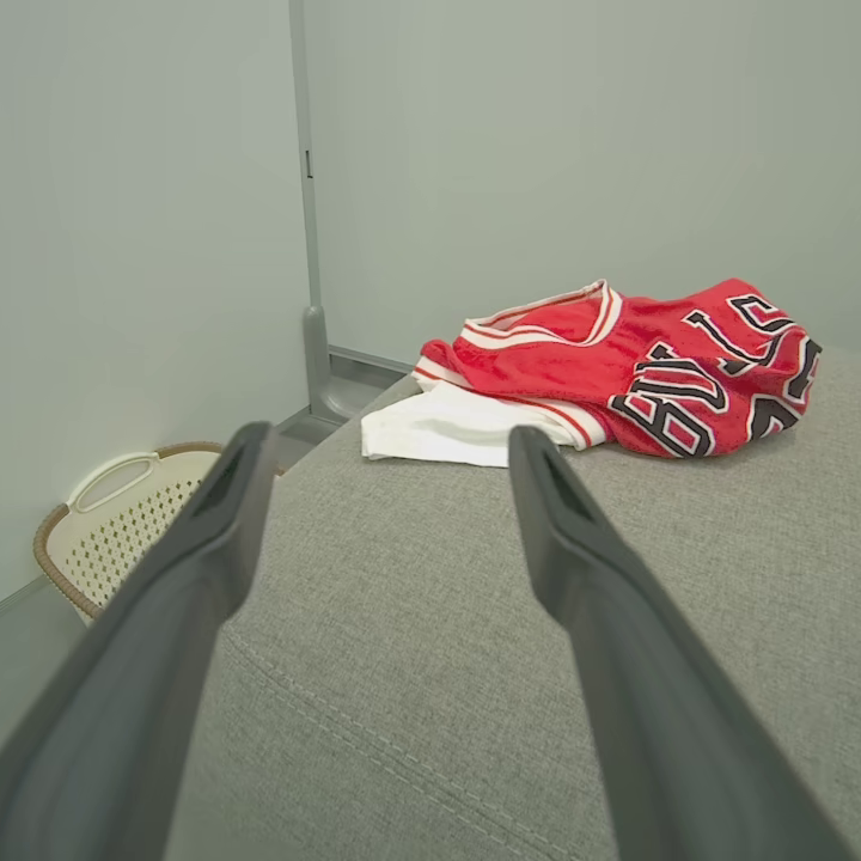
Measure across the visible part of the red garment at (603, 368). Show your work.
Physical size: about 23.5 cm
Edges: (416, 368), (814, 368)
Apparent size = 814 - 416 = 398 px
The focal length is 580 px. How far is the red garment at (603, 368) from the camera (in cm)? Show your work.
Depth = focal length * physical size / apparent size = 580 * 23.5 / 398 = 34.2 cm
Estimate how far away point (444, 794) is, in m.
0.214
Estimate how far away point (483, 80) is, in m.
0.810
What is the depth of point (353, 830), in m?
0.216
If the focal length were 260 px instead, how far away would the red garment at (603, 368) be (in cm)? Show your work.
Depth = focal length * physical size / apparent size = 260 * 23.5 / 398 = 15.4 cm
